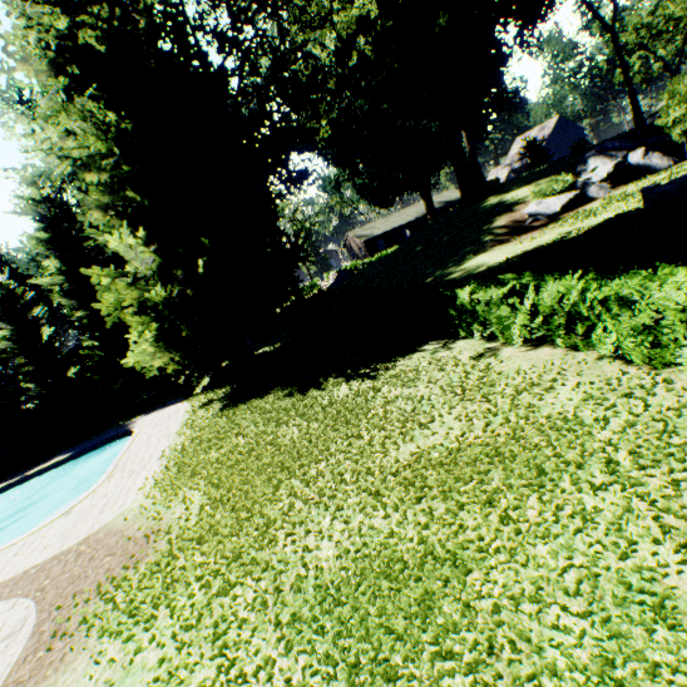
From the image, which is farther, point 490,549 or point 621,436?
point 621,436

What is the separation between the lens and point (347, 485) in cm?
792

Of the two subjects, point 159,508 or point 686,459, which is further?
point 159,508

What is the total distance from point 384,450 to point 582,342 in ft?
17.0

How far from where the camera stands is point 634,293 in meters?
7.44

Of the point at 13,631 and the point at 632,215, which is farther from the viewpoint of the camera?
the point at 632,215

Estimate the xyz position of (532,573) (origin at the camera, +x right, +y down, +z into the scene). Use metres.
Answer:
(2.21, 2.71, 4.69)

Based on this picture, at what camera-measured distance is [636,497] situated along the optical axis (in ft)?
16.9

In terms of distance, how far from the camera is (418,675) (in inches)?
161

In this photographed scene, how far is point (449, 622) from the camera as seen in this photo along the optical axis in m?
4.45

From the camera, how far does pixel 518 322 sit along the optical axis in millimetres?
10576

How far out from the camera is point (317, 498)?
7.90 meters

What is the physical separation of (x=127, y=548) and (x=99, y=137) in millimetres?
15000

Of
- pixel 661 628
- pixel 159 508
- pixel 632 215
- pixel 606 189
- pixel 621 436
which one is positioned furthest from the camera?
pixel 606 189

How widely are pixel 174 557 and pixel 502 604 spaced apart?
6.34m

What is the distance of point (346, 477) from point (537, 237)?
62.2ft

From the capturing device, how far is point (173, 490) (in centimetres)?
1097

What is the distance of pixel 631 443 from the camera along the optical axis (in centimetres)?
610

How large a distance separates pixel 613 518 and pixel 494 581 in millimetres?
1657

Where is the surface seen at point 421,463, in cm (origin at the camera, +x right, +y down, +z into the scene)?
(148, 229, 761)

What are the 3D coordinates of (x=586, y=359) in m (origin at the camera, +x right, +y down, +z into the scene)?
(5.41, 0.36, 9.11)

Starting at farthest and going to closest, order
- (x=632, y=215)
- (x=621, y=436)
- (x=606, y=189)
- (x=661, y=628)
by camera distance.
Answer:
1. (x=606, y=189)
2. (x=632, y=215)
3. (x=621, y=436)
4. (x=661, y=628)

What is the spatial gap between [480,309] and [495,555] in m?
7.99
